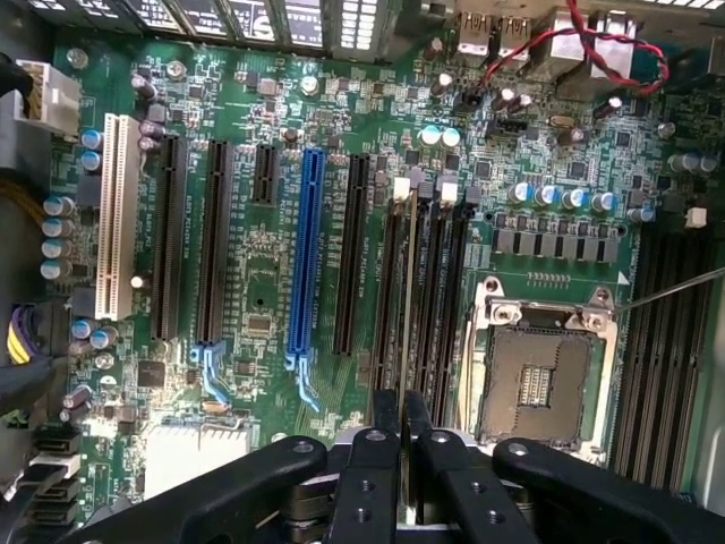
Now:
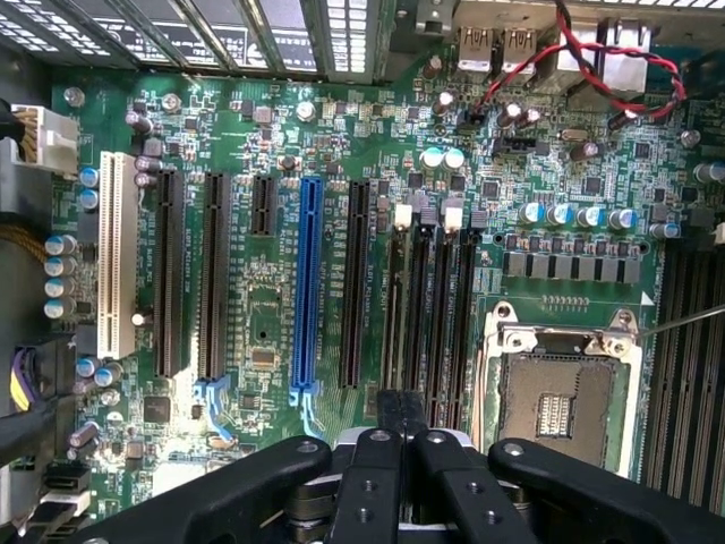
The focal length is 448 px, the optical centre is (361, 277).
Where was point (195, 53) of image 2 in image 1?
[201, 23]
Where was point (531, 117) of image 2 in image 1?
[524, 101]
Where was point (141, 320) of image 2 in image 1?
[140, 283]
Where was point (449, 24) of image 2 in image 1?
[452, 7]
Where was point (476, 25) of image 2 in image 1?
[476, 11]
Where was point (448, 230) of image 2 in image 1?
[442, 205]
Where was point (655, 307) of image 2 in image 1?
[630, 286]
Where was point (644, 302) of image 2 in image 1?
[620, 281]
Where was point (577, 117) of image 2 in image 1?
[564, 105]
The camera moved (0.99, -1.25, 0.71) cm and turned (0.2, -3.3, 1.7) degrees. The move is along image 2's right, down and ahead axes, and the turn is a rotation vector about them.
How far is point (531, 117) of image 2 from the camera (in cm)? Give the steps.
Match in image 1: (524, 101)
Lens distortion: small
Corrected for the turn = (524, 101) rotated by (-0.2, 3.3, -1.7) degrees = (548, 94)
Parallax in y = 94 - 117 = -23 px
Pixels from centre = 94 - 277 = -183 px
Depth = (focal length · move down - pixels from centre · move ahead) / parallax = (448 · (-1.25) - (-183) · 0.71) / (-23) = (-560 - (-129.93)) / (-23) = -430.07 / (-23) = 18.7 cm
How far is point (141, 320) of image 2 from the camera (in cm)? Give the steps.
Match in image 1: (140, 283)
Lens distortion: small
Corrected for the turn = (140, 283) rotated by (-0.2, 3.3, -1.7) degrees = (171, 290)
Parallax in x = 171 - 141 = 30 px
Pixels from centre = 171 - 361 = -190 px
Depth = (focal length · move right - pixels from centre · move ahead) / parallax = (448 · 0.99 - (-190) · 0.71) / 30 = (443.52 - (-134.9)) / 30 = 578.42 / 30 = 19.3 cm
